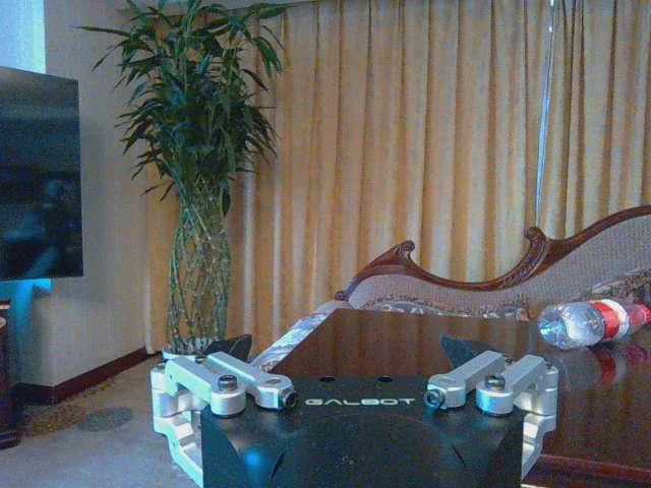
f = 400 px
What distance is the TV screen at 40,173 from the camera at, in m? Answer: 1.8
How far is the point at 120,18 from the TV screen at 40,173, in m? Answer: 1.3
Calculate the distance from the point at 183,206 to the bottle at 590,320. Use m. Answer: 1.8
